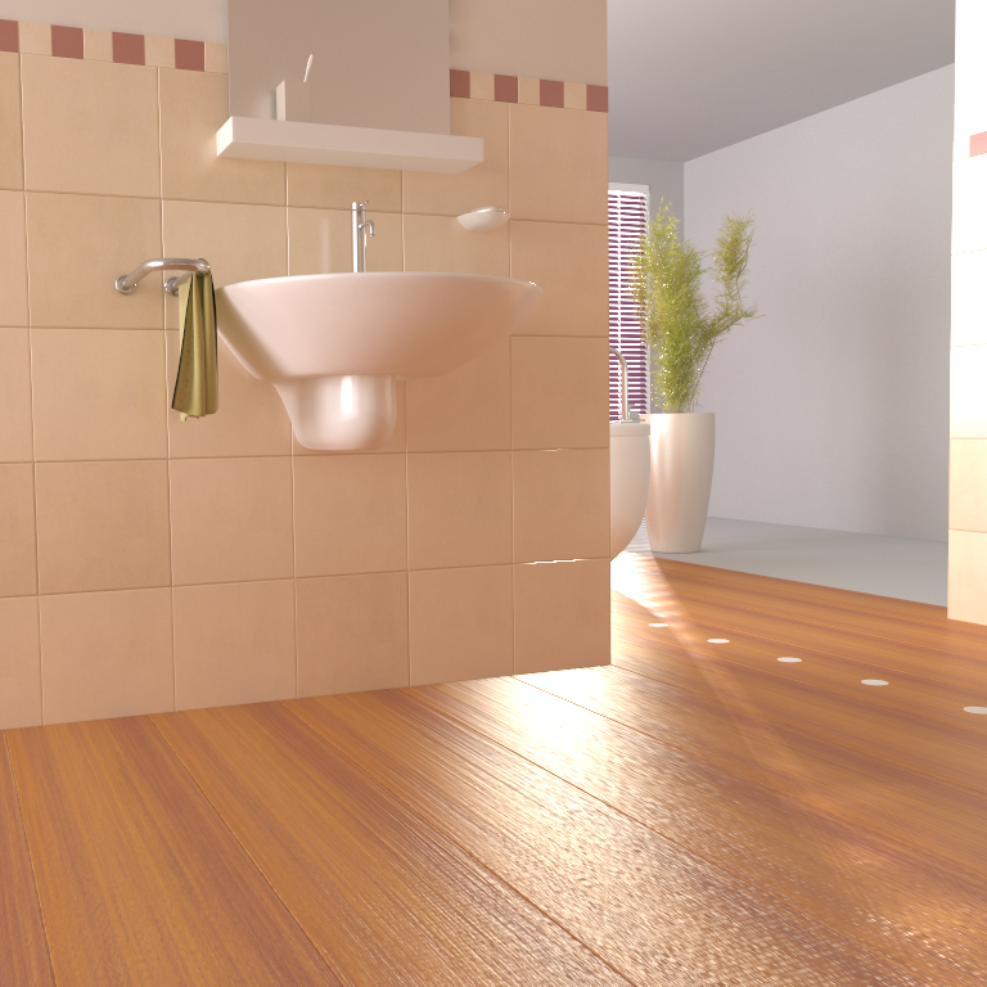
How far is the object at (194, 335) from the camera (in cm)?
221.4
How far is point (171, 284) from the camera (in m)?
2.169
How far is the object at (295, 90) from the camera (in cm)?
236.2
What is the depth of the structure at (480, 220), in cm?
256.9
